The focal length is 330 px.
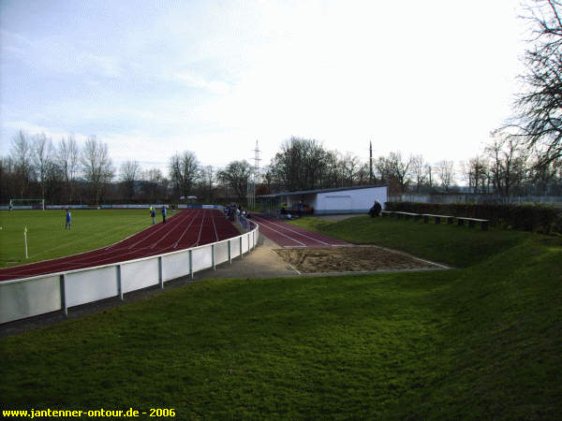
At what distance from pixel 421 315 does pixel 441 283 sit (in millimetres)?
3531

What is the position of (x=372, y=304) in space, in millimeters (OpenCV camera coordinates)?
(2280, 2350, 8117)

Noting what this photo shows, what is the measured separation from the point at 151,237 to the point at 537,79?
25278mm

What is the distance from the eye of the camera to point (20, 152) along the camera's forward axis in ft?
259

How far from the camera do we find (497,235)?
16.0 m

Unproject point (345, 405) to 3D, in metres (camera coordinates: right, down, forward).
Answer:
(0.84, 2.55, 4.24)

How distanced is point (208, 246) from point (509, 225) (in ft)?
52.2

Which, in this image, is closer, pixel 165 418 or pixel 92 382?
pixel 165 418

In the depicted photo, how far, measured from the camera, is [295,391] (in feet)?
14.9

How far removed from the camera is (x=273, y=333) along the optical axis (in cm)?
646

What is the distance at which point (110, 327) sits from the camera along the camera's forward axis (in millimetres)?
6777

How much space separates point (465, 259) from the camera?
1401cm

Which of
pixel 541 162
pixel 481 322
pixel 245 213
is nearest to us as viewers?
pixel 481 322

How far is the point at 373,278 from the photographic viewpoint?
10.9 m

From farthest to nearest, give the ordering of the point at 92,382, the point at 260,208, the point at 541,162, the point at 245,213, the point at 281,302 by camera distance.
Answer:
the point at 260,208, the point at 245,213, the point at 541,162, the point at 281,302, the point at 92,382

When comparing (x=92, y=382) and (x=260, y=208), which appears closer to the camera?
(x=92, y=382)

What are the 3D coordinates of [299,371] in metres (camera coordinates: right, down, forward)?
(0.28, 2.51, 5.05)

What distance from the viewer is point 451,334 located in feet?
20.2

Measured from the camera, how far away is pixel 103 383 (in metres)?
4.74

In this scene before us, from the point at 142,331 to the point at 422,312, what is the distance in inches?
243

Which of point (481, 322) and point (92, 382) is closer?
point (92, 382)

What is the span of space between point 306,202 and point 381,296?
124 feet

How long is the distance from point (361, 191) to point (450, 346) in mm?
37751
